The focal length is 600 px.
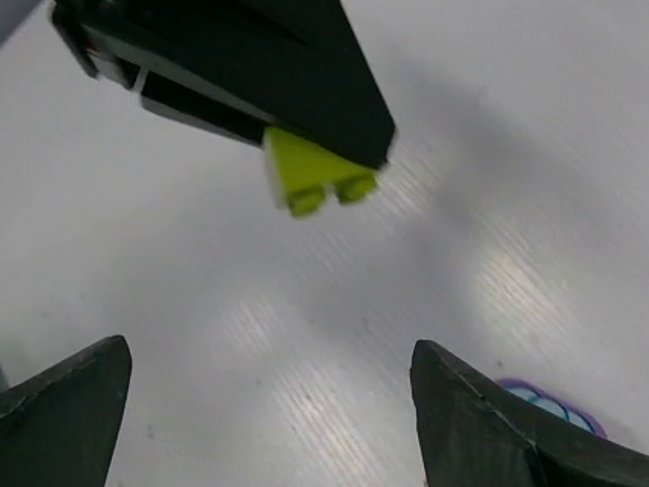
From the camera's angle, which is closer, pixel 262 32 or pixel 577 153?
pixel 262 32

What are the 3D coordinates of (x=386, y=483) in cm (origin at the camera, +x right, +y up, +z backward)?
(3.3, -13.0, -32.1)

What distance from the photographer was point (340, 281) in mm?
363

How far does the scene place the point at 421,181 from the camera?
36.3cm

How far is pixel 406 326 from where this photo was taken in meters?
0.342

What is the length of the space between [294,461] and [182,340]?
0.110 metres

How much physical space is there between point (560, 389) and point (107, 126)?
1.215ft

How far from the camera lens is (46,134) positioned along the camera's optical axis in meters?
0.491

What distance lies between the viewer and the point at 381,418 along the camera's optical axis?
0.332m

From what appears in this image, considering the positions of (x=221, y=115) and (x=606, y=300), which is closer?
(x=221, y=115)

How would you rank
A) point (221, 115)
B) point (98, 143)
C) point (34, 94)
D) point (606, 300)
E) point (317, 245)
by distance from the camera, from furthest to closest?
point (34, 94)
point (98, 143)
point (317, 245)
point (606, 300)
point (221, 115)

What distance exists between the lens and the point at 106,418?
0.128 m

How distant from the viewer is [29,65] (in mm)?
522

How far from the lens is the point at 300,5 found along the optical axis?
160 mm

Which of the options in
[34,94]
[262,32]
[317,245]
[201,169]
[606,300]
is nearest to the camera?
[262,32]

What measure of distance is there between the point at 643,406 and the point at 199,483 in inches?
9.79

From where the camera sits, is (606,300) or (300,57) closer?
(300,57)

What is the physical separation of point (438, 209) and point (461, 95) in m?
0.072

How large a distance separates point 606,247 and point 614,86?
0.299 ft

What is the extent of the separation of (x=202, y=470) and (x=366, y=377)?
11.9cm

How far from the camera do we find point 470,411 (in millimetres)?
98

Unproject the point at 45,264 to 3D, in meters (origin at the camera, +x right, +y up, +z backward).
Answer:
(-0.216, -0.016, -0.453)

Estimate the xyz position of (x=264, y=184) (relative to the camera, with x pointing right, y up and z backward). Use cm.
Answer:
(-4.1, 3.9, -40.1)
